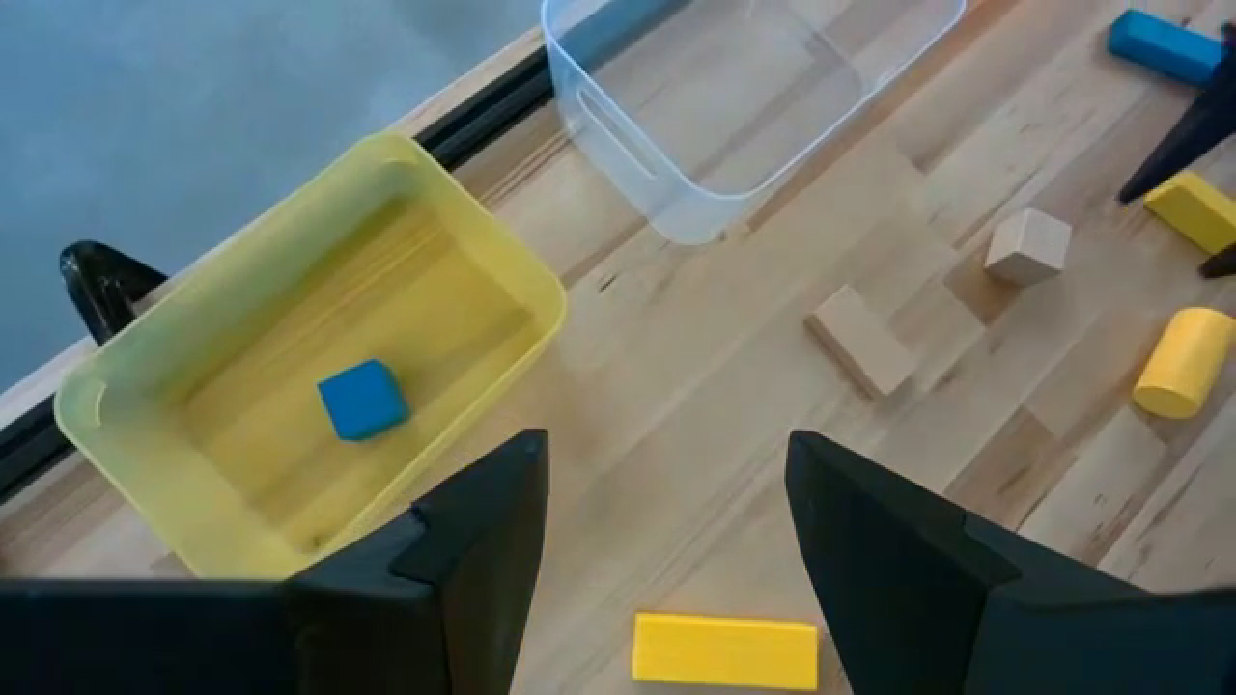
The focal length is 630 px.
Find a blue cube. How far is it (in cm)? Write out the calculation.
Position in the image: (362, 398)
Edges: (329, 416), (397, 385)
Size in pixels = sqrt((397 - 329)^2 + (416 - 385)^2) = 75 px
Real size: about 3.4 cm
Depth = focal length * real size / size in pixels = 630 * 3.4 / 75 = 28.6 cm
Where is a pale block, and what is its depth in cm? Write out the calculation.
Position in the image: (846, 327)
Edges: (825, 301), (899, 383)
Size in pixels = sqrt((899 - 825)^2 + (383 - 301)^2) = 110 px
Real size: about 6.0 cm
Depth = focal length * real size / size in pixels = 630 * 6.0 / 110 = 34.4 cm
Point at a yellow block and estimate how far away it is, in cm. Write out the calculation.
Position in the image: (692, 649)
Edges: (633, 646), (816, 657)
Size in pixels = sqrt((816 - 633)^2 + (657 - 646)^2) = 183 px
Real size: about 9.1 cm
Depth = focal length * real size / size in pixels = 630 * 9.1 / 183 = 31.3 cm
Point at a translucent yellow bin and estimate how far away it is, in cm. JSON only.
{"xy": [375, 271], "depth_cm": 33.6}
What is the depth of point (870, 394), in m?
0.35
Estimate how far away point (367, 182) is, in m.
0.31
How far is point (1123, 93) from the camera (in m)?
0.42
